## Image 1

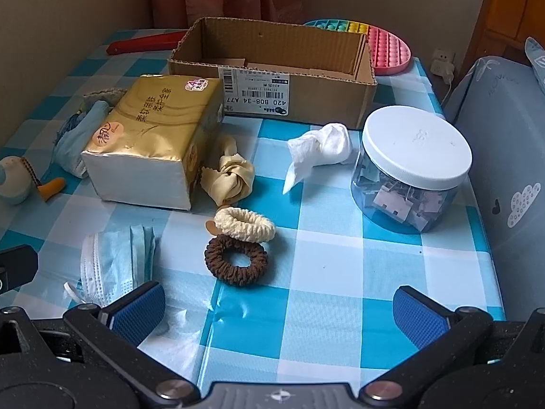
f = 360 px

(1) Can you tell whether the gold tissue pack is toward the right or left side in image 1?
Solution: Left.
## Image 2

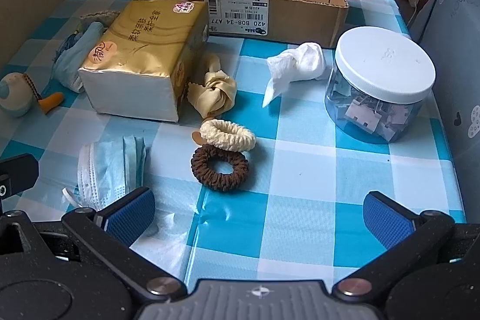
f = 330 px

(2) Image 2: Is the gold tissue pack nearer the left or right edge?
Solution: Left.
